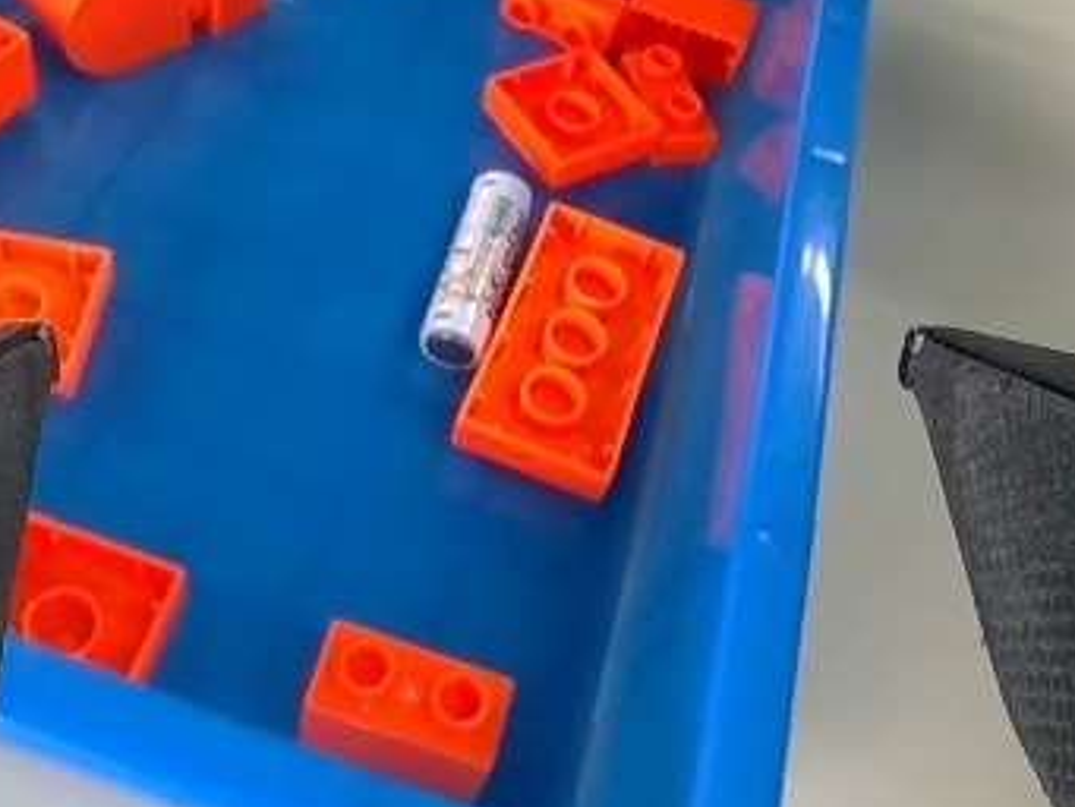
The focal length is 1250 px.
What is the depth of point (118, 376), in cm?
23.3
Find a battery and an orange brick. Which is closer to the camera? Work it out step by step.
Battery: at (490, 228), depth: about 24.8 cm
Orange brick: at (408, 710), depth: about 18.4 cm
Depths: 18.4 < 24.8
Closer to the camera: orange brick
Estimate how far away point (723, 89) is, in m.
0.297
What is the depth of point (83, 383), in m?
0.231
